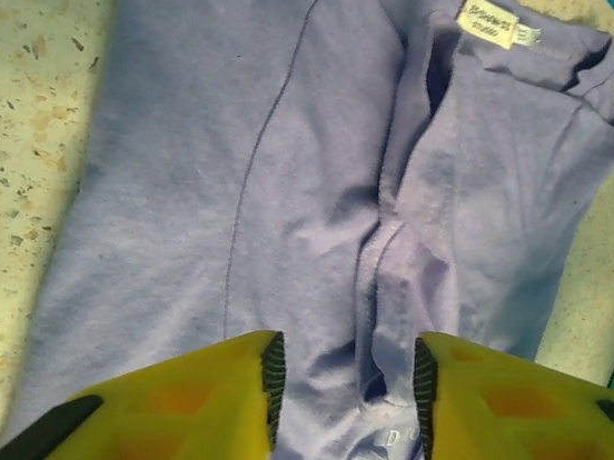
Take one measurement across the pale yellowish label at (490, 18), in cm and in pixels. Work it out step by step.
True span: about 1.8 cm
Endpoints: (482, 37), (496, 6)
Apparent span = sqrt((496 - 482)^2 + (37 - 6)^2) = 34 px
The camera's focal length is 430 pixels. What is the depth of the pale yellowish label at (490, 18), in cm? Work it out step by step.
Depth = focal length * true span / apparent span = 430 * 1.8 / 34 = 22.8 cm
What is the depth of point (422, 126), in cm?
18.2
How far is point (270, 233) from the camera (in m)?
0.171
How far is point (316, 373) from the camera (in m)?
0.202
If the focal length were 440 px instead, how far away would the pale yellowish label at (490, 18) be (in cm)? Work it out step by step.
Depth = focal length * true span / apparent span = 440 * 1.8 / 34 = 23.3 cm
